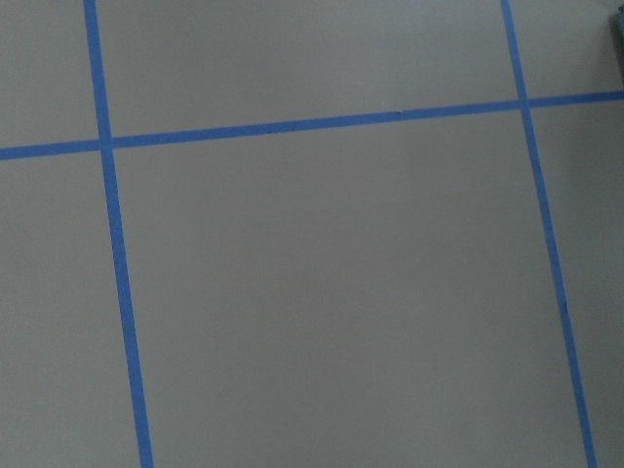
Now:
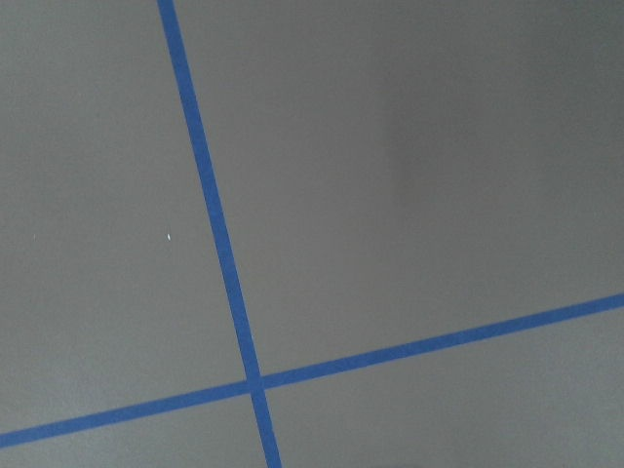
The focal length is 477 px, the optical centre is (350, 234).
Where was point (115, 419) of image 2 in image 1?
out of view
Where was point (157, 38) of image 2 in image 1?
[122, 359]
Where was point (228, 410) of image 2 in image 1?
out of view
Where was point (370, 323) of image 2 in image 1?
out of view
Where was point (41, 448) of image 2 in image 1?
out of view
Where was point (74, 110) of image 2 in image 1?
[48, 418]
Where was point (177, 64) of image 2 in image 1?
[137, 378]
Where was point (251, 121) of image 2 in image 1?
[193, 422]
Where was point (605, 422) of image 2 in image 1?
out of view
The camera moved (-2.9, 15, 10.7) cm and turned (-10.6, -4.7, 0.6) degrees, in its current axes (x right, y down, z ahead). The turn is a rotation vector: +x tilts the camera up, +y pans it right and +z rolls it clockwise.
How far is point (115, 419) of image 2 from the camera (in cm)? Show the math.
In image 1: out of view, so can't triangulate
Depth ≈ 32.1 cm
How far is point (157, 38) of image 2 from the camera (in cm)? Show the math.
In image 1: (122, 359)
Lens distortion: small
Corrected for the turn = (122, 359) rotated by (10.6, 4.7, -0.6) degrees = (175, 267)
Disparity in y = 267 − 38 = 229 px
Pixels from centre = 267 − 234 = 33 px
Depth = (focal length × move down − pixels from centre × move ahead) / disparity = (477 × 15 − 33 × 10.7) / 229 = (7155 − 353.1) / 229 = 6801.9 / 229 = 29.7 cm
